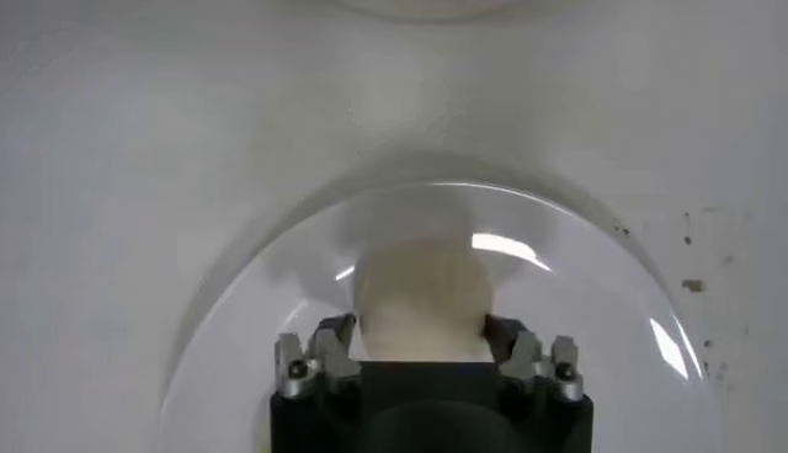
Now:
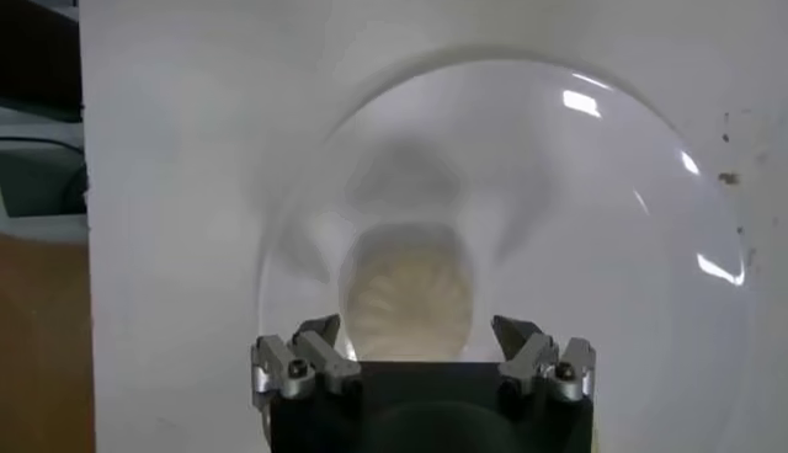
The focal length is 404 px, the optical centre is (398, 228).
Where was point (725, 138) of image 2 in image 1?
[688, 241]
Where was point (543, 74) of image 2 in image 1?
[476, 190]
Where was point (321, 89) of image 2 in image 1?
[232, 205]
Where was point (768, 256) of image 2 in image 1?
[740, 370]
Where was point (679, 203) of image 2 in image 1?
[636, 323]
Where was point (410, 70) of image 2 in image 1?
[332, 180]
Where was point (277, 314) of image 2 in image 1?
out of view
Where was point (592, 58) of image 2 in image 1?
[538, 158]
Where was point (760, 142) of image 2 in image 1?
[724, 243]
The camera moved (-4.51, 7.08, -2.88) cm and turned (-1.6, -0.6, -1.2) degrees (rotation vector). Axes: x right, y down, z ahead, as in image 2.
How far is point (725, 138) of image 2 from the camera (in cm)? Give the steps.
Match in image 1: (688, 241)
Lens distortion: small
Corrected for the turn = (688, 241) rotated by (1.6, 0.6, 1.2) degrees = (694, 236)
Parallax in y = 236 − 138 = 98 px
Pixels from centre = 236 − 228 = 8 px
Depth = (focal length × move down − pixels from centre × move ahead) / parallax = (404 × 7.08 − 8 × (-2.88)) / 98 = (2860.32 − (-23.04)) / 98 = 2883.36 / 98 = 29.4 cm
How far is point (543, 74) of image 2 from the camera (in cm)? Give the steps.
Match in image 1: (476, 190)
Lens distortion: small
Corrected for the turn = (476, 190) rotated by (1.6, 0.6, 1.2) degrees = (482, 180)
Parallax in y = 180 − 74 = 106 px
Pixels from centre = 180 − 228 = -48 px
Depth = (focal length × move down − pixels from centre × move ahead) / parallax = (404 × 7.08 − (-48) × (-2.88)) / 106 = (2860.32 − 138.24) / 106 = 2722.08 / 106 = 25.7 cm
